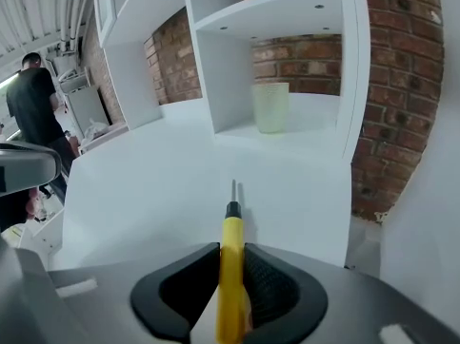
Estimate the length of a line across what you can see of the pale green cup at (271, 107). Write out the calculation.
Real size ~ 6.9 cm
Opposite edges: (253, 107), (288, 107)
Apparent size = 288 - 253 = 35 px
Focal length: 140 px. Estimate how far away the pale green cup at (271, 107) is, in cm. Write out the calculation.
Depth = focal length * real size / apparent size = 140 * 6.9 / 35 = 27.6 cm
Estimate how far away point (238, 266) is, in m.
0.10
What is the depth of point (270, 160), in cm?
23.8
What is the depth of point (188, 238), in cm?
13.9
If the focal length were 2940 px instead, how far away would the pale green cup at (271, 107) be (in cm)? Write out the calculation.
Depth = focal length * real size / apparent size = 2940 * 6.9 / 35 = 579.6 cm
